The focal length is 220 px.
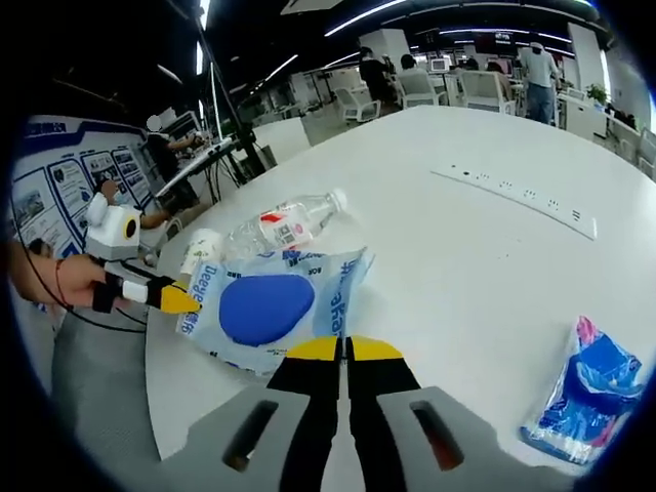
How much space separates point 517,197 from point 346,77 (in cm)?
592.2

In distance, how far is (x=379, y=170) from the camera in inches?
15.23

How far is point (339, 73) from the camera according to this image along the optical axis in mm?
4399

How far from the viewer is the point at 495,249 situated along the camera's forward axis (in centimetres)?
18.4

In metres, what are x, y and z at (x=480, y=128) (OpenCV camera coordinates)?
(0.390, -0.304, 0.449)

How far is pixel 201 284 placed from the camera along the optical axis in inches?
8.63

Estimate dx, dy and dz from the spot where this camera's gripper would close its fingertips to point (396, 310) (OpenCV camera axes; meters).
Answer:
(0.038, 0.007, 0.050)

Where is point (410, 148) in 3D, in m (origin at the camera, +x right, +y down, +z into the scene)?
(0.160, -0.202, 0.437)

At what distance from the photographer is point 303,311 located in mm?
165

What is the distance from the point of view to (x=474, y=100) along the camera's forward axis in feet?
5.344

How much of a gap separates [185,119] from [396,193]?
16.880 feet

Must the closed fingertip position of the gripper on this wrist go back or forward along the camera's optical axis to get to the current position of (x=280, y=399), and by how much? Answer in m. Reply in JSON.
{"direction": "back", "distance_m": 0.073}

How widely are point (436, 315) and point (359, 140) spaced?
21.19 inches

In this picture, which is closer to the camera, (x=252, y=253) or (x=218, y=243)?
(x=252, y=253)

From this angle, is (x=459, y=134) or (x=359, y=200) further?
(x=459, y=134)

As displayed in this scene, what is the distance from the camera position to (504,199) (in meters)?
0.230

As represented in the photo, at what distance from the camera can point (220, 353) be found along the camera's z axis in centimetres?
15.7

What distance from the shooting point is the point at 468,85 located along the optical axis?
1602 millimetres

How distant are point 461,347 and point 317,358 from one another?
4.63 inches

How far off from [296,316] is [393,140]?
19.38 inches

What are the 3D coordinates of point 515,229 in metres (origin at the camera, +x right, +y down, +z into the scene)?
(0.204, -0.011, 0.191)

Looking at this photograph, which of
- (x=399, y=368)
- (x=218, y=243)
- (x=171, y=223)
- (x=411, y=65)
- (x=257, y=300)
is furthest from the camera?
(x=411, y=65)

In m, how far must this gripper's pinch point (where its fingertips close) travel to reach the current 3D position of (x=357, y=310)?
0.063

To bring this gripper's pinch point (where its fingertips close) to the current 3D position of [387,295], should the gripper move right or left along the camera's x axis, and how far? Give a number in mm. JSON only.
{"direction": "right", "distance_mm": 34}

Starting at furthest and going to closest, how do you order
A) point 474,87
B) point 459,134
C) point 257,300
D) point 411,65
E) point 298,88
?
point 298,88 → point 411,65 → point 474,87 → point 459,134 → point 257,300

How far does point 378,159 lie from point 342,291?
1.151 feet

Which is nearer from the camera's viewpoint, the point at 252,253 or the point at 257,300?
the point at 257,300
